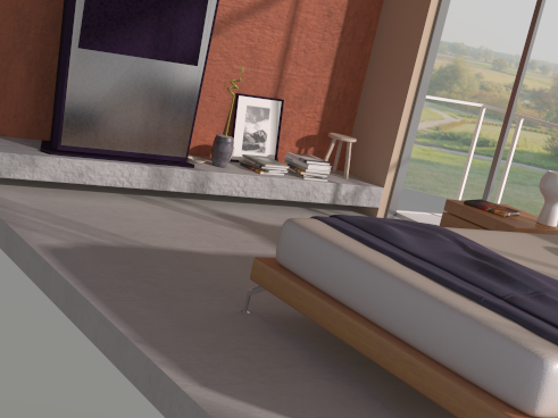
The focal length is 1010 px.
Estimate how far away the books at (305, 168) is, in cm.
829.4
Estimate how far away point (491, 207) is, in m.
6.635
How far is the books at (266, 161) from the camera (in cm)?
811.9
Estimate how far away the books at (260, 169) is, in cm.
812.9
